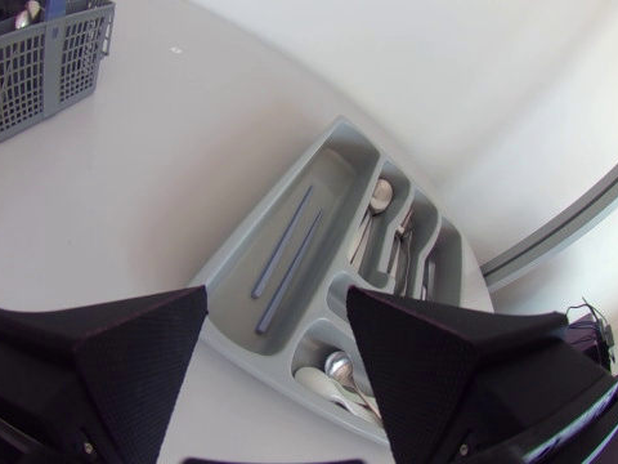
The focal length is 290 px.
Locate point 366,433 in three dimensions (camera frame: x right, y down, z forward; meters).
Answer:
(0.053, 0.173, 0.205)

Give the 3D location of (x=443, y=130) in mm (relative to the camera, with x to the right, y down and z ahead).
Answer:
(335, -241, 634)

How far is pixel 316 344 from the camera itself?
0.821 ft

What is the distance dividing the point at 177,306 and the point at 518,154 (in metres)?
0.813

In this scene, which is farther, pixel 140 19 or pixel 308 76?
pixel 308 76

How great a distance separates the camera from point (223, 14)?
0.557 metres

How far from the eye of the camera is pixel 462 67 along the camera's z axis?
51.6 cm

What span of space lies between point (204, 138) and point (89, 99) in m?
0.154

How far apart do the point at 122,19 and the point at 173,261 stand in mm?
487

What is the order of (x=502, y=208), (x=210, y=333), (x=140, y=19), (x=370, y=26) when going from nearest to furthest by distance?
1. (x=210, y=333)
2. (x=140, y=19)
3. (x=370, y=26)
4. (x=502, y=208)

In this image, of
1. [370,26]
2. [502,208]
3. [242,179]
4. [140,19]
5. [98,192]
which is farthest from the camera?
[502,208]

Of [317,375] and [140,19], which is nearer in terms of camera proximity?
[317,375]

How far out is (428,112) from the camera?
2.026 ft

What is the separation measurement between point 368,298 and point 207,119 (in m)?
0.327

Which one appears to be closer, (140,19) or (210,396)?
(210,396)

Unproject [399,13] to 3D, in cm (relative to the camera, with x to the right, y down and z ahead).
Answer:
(20.9, -46.1, 47.8)

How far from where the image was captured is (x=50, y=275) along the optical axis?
6.04 inches

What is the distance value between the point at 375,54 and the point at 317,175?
386 mm

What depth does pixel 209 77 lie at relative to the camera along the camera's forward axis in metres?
0.386

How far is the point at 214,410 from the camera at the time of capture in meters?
0.181

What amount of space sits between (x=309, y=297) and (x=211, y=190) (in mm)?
146

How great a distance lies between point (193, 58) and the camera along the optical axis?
0.393 meters

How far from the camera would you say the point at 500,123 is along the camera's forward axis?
0.567m
